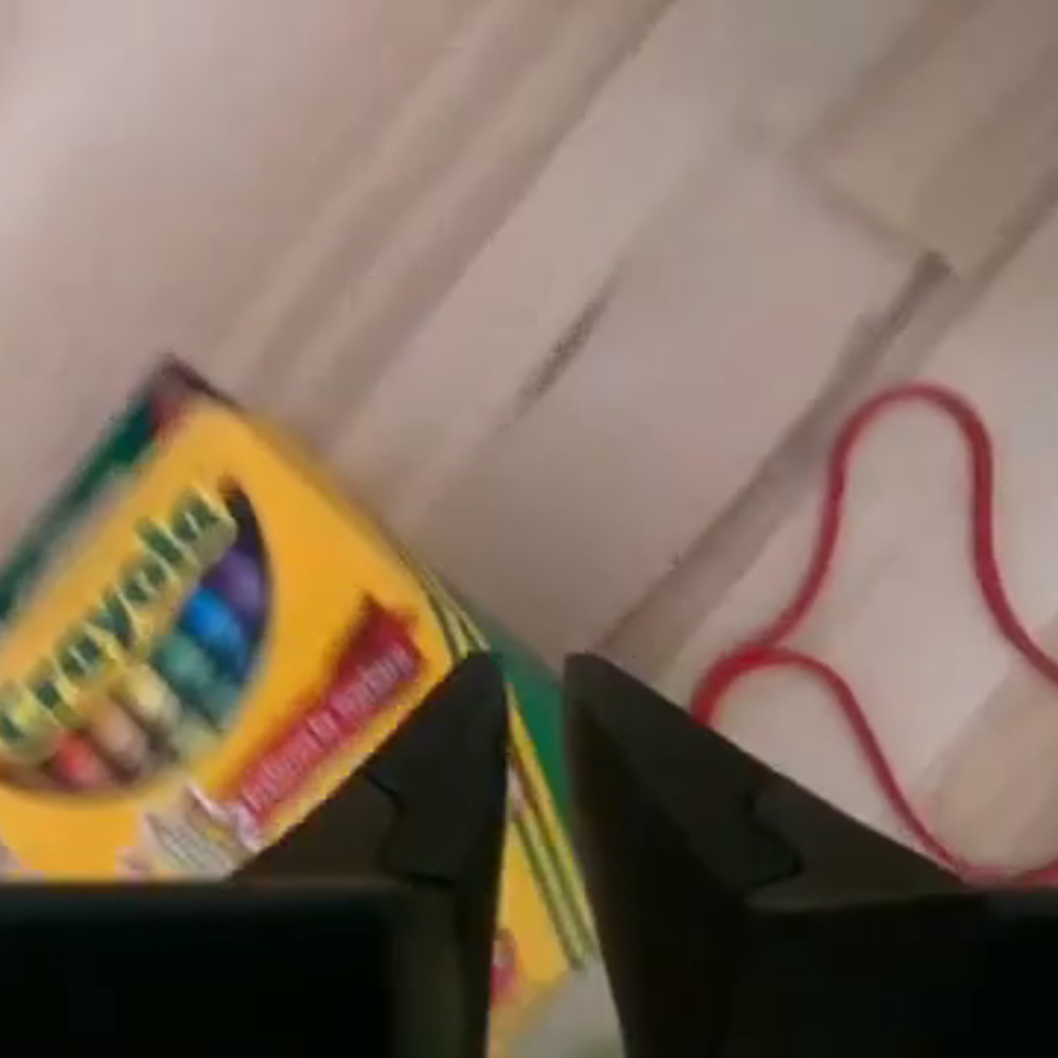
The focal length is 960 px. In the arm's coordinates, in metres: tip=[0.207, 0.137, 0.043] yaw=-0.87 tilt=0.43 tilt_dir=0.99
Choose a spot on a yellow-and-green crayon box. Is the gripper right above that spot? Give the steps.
Yellow-and-green crayon box: at (195, 677)
Spot straight below the gripper: (553, 671)
Gap right in the image ≈ -0.052 m
Gap up in the image ≈ 0.001 m
Image right, in the arm's axes = (cos(yaw), sin(yaw)) = (cos(-0.87), sin(-0.87)) = (0.645, -0.764)
Image up, in the arm's axes = (-sin(yaw), cos(yaw)) = (0.764, 0.645)
Move = gap right * image right + gap up * image up = -0.052 * (0.645, -0.764) + 0.001 * (0.764, 0.645) = (-0.033, 0.040) m
New position = tip + move = (0.207, 0.137) + (-0.033, 0.040) = (0.174, 0.177) m
Length of the move = sqrt((-0.033)^2 + 0.040^2) = 0.052 m
Lined up (within 0.02 m)? 0.052 >= 0.02, so no
